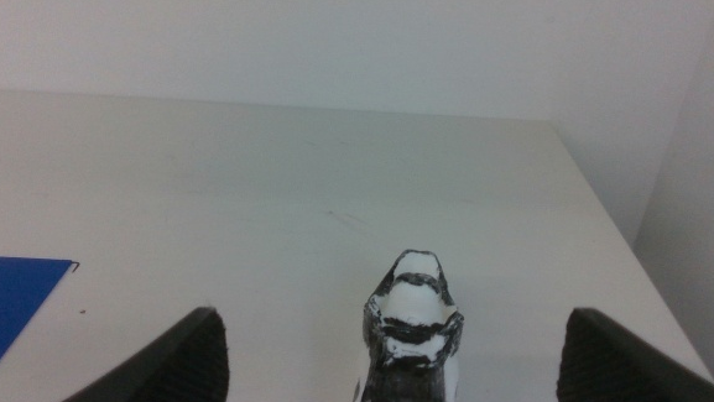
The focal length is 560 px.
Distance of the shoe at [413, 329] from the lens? Approximately 24.4 cm.
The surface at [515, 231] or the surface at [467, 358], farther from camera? It would be the surface at [515, 231].
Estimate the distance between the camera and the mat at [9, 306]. Maybe 34.4 cm.
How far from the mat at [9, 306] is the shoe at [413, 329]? Around 25.7 cm, point to point.
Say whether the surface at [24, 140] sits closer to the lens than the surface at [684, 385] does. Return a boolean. False
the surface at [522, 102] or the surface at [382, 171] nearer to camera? I'd say the surface at [382, 171].
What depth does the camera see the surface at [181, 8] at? That's 57.8 cm.
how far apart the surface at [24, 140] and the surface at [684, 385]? Best guess: 59.7 cm.
